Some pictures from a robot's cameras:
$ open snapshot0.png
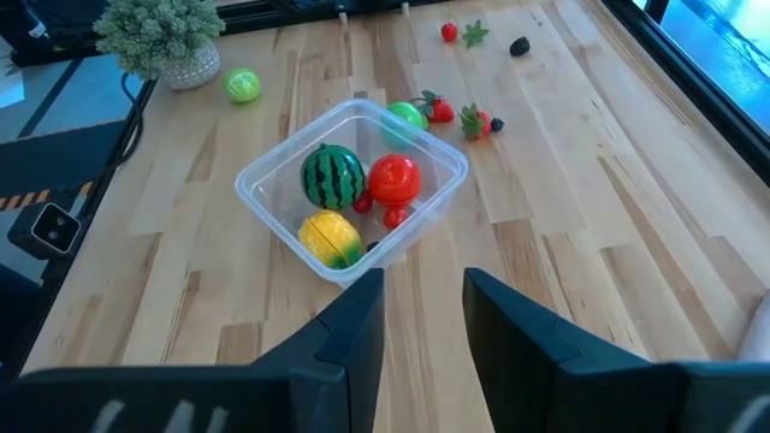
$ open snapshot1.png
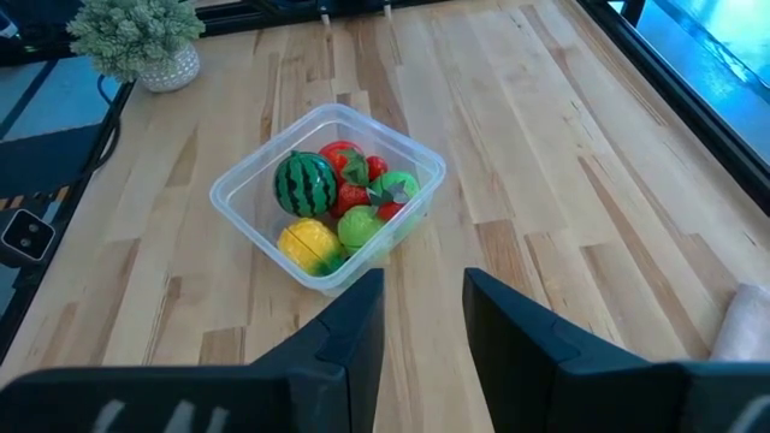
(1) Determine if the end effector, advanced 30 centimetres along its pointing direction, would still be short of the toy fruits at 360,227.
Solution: no
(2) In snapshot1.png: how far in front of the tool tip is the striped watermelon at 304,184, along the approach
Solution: 25.9 centimetres
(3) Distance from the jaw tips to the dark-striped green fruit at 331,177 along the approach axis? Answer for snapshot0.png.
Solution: 26.4 centimetres
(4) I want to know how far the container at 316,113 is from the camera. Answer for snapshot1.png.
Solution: 43.2 centimetres
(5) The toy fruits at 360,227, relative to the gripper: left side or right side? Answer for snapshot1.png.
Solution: left
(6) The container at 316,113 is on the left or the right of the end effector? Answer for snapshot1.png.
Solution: left
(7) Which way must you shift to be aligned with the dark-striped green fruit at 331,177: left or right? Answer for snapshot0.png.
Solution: left
